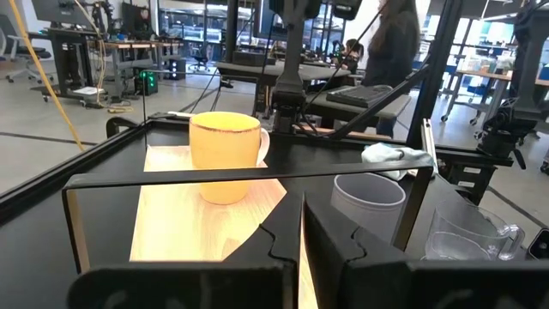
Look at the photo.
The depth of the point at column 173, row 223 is 31.3 cm.
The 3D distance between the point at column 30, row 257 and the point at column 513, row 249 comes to 54.1 cm.
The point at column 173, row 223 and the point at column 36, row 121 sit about 380.6 cm from each other.
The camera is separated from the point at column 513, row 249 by 30.9 cm.
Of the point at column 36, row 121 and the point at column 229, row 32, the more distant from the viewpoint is the point at column 36, row 121.
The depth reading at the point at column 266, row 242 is 6.5 cm.
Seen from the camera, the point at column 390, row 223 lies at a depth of 32.0 cm.
